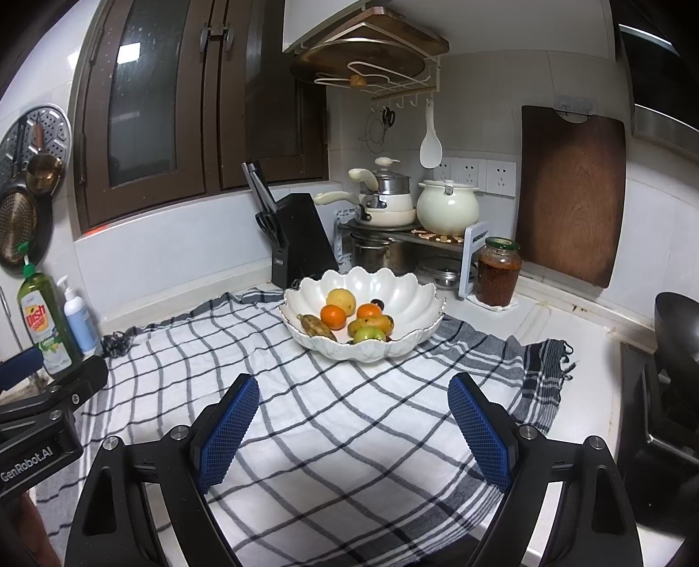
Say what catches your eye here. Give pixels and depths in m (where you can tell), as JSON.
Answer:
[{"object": "yellow round fruit", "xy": [341, 301], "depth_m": 0.506}, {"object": "checked cloth", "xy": [331, 420], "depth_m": 0.308}, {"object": "mango", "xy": [375, 323], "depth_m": 0.432}, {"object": "brownish banana", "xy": [316, 325], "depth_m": 0.439}, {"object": "white scalloped bowl", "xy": [406, 297], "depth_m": 0.552}, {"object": "dark pan", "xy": [678, 328]}]

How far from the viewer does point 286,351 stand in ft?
1.47

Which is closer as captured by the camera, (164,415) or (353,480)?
(353,480)

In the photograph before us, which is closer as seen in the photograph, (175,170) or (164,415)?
(164,415)

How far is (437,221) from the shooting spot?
618mm

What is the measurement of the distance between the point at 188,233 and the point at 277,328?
33.7cm

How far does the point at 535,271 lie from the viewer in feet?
1.96

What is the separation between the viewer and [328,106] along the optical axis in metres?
0.77

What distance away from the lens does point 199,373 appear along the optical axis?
385 mm

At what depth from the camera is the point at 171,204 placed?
57.9 centimetres

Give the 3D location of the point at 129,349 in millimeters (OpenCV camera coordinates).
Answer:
(-471, 132, 428)

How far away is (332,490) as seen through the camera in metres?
0.22

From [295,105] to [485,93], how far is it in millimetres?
561

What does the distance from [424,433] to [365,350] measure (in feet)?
0.45

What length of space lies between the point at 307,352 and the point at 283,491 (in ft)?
0.82

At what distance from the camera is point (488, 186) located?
0.63 metres

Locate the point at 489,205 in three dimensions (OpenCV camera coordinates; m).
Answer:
(0.375, -0.215, 0.647)

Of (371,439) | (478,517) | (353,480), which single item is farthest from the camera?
(371,439)
